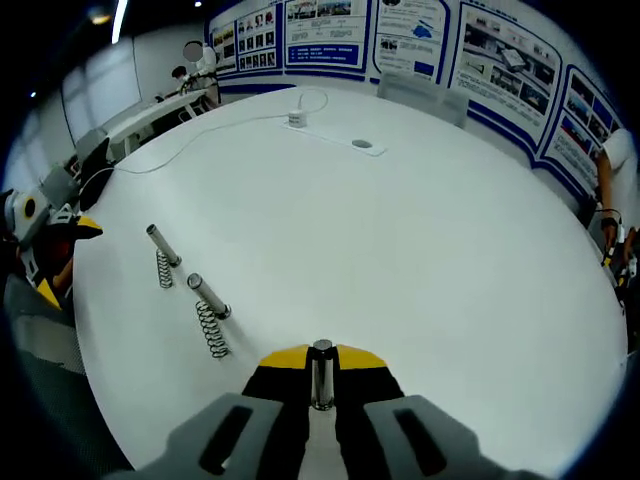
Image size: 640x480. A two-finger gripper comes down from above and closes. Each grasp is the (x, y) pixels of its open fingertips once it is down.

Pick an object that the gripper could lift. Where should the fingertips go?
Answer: [[150, 255], [171, 233]]

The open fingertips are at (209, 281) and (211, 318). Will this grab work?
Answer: Yes

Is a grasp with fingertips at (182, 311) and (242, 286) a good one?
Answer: Yes

